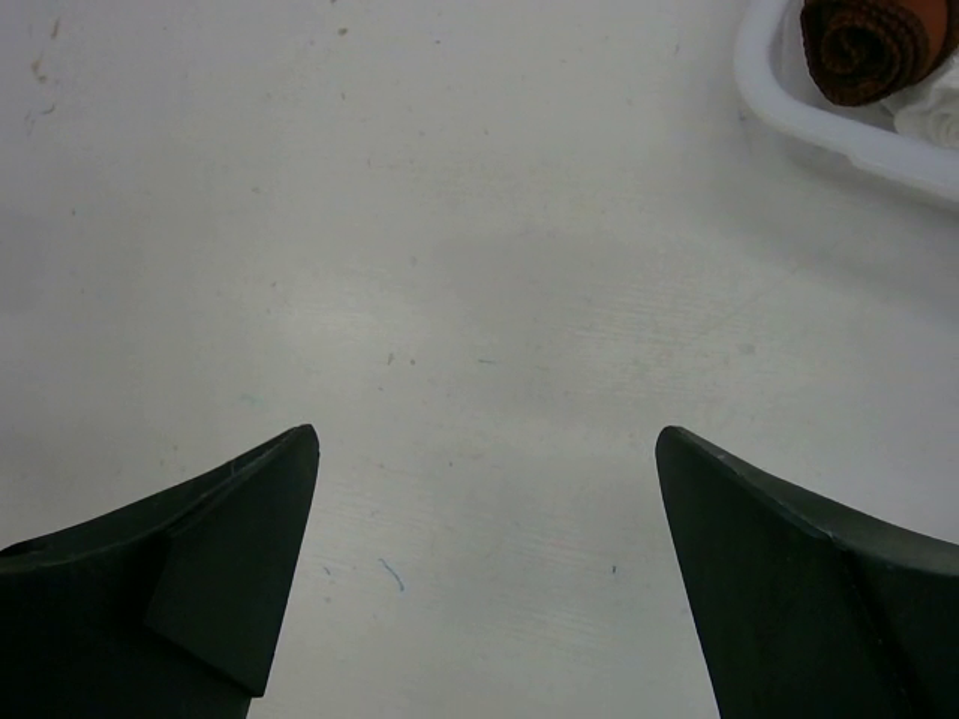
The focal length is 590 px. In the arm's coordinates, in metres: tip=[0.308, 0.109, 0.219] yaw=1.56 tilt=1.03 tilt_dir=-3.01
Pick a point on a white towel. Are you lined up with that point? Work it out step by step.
White towel: pixel (937, 120)
Spot straight below the gripper: (572, 446)
Offset right in the picture ~ 0.173 m
Offset up in the picture ~ 0.144 m
Picture right, in the arm's axes = (cos(yaw), sin(yaw)) = (cos(1.56), sin(1.56)) = (0.011, 1.000)
Picture up, in the arm's axes = (-sin(yaw), cos(yaw)) = (-1.000, 0.011)
Move = offset right * picture right + offset up * picture up = 0.173 * (0.011, 1.000) + 0.144 * (-1.000, 0.011) = (-0.142, 0.175) m
Goal = tip + move = (0.308, 0.109) + (-0.142, 0.175) = (0.166, 0.284) m
Length of the move = sqrt((-0.142)**2 + 0.175**2) = 0.225 m
Lined up (within 0.02 m)? 0.225 >= 0.02, so no
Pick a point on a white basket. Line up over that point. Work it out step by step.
White basket: pixel (779, 114)
Spot straight below the gripper: (572, 446)
Offset right in the picture ~ 0.099 m
Offset up in the picture ~ 0.133 m
Picture right, in the arm's axes = (cos(yaw), sin(yaw)) = (cos(1.56), sin(1.56)) = (0.011, 1.000)
Picture up, in the arm's axes = (-sin(yaw), cos(yaw)) = (-1.000, 0.011)
Move = offset right * picture right + offset up * picture up = 0.099 * (0.011, 1.000) + 0.133 * (-1.000, 0.011) = (-0.132, 0.100) m
Goal = tip + move = (0.308, 0.109) + (-0.132, 0.100) = (0.176, 0.209) m
Length of the move = sqrt((-0.132)**2 + 0.100**2) = 0.166 m
Lined up already (within 0.02 m)? 0.166 >= 0.02, so no
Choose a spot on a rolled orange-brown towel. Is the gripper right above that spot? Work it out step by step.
Rolled orange-brown towel: pixel (866, 45)
Spot straight below the gripper: (572, 446)
Offset right in the picture ~ 0.142 m
Offset up in the picture ~ 0.174 m
Picture right, in the arm's axes = (cos(yaw), sin(yaw)) = (cos(1.56), sin(1.56)) = (0.011, 1.000)
Picture up, in the arm's axes = (-sin(yaw), cos(yaw)) = (-1.000, 0.011)
Move = offset right * picture right + offset up * picture up = 0.142 * (0.011, 1.000) + 0.174 * (-1.000, 0.011) = (-0.172, 0.144) m
Goal = tip + move = (0.308, 0.109) + (-0.172, 0.144) = (0.136, 0.253) m
Length of the move = sqrt((-0.172)**2 + 0.144**2) = 0.224 m
Lined up (within 0.02 m)? 0.224 >= 0.02, so no
